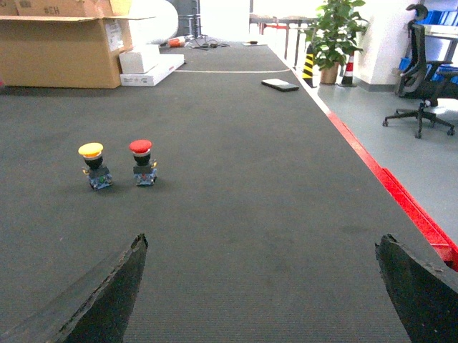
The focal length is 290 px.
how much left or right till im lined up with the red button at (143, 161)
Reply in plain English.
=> Seen from the wrist camera, the red button at (143, 161) is offset from the fingertips by 17.3 centimeters to the left.
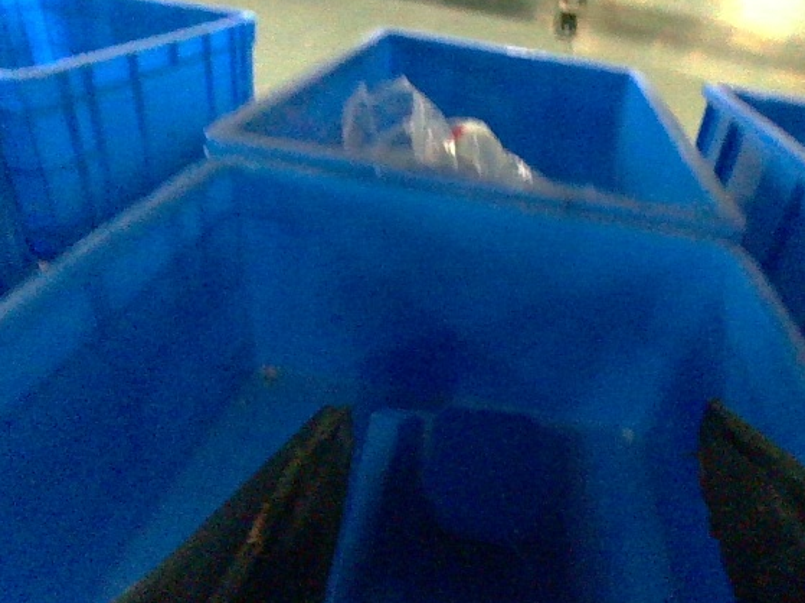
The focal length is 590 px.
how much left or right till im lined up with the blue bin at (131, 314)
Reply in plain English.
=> Seen from the wrist camera, the blue bin at (131, 314) is offset from the fingertips by 16.6 centimeters to the left.
